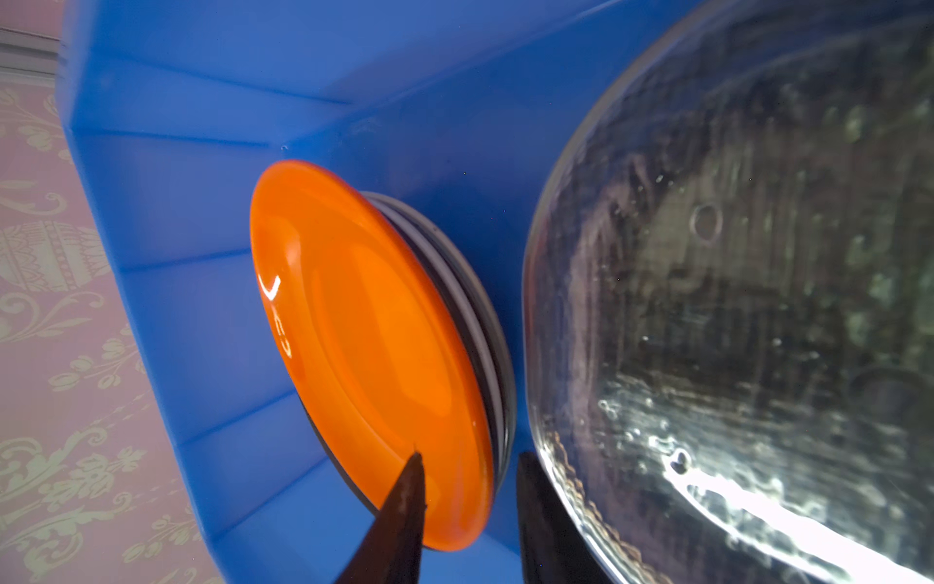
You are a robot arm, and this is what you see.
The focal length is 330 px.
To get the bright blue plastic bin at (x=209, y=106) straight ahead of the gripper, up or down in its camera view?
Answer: Up.
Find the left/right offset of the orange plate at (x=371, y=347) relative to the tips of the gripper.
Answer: Left 2 in.
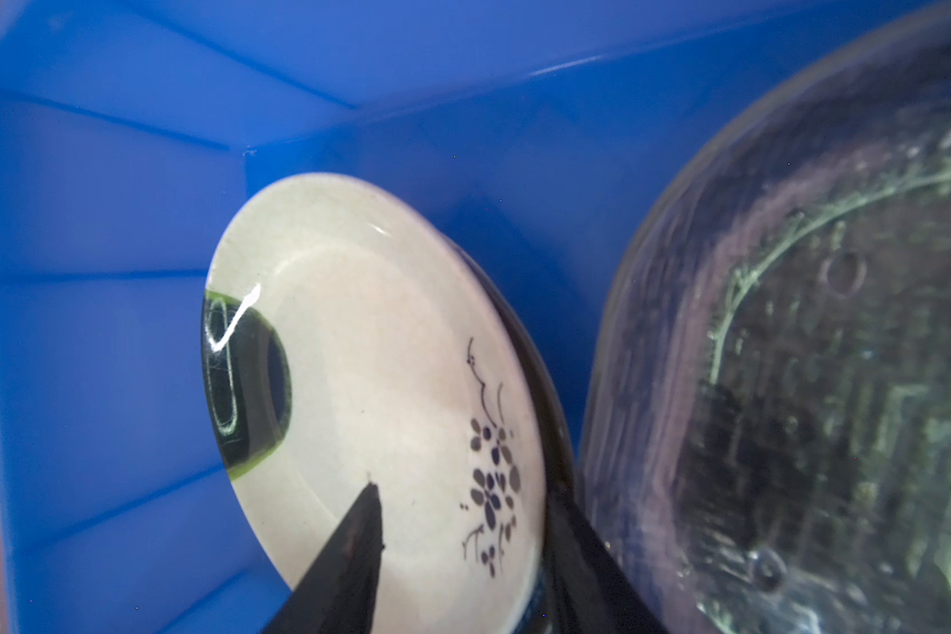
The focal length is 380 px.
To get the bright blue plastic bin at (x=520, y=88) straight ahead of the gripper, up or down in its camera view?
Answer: Up.
